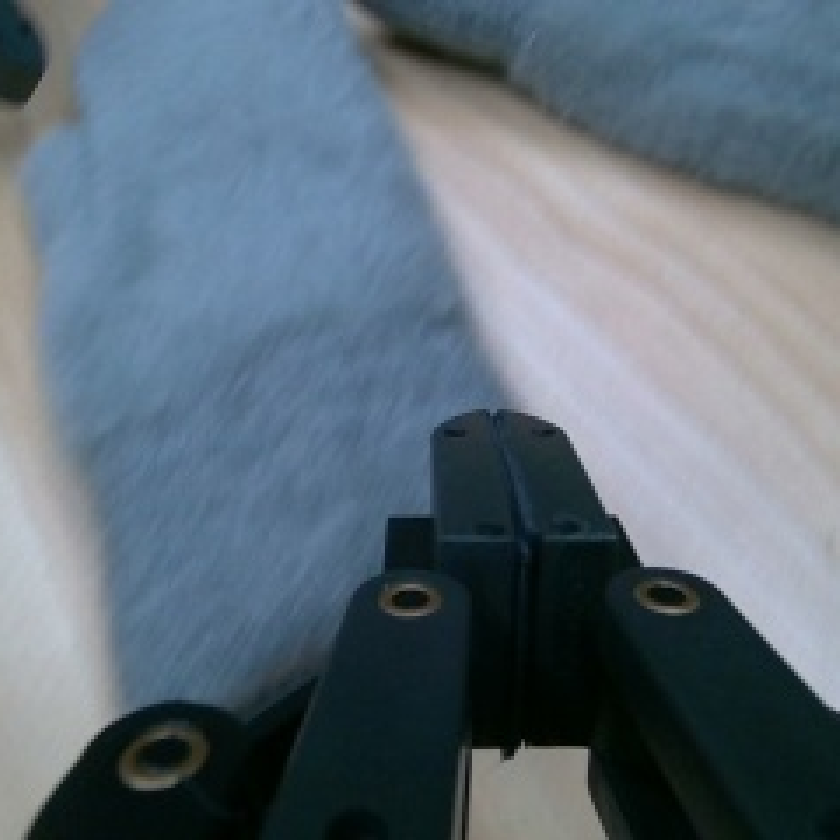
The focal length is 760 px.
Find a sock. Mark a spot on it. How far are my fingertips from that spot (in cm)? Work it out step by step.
Where the fingertips would meet: at (489, 463), depth ≈ 11.2 cm
Sock: at (264, 215), depth ≈ 19.2 cm
Forward = object depth - fingertip depth = 19.2 - 11.2 = 8.0 cm
Right of the fingertips ≈ -5.0 cm
Down from the fingertips ≈ -5.8 cm
Straight-line distance = sqrt(forward^2 + right^2 + down^2) = sqrt(8.0^2 + (-5.0)^2 + (-5.8)^2) = 11.1 cm
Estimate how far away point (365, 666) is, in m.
0.061
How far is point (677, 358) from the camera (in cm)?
17.9
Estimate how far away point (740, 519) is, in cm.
15.9
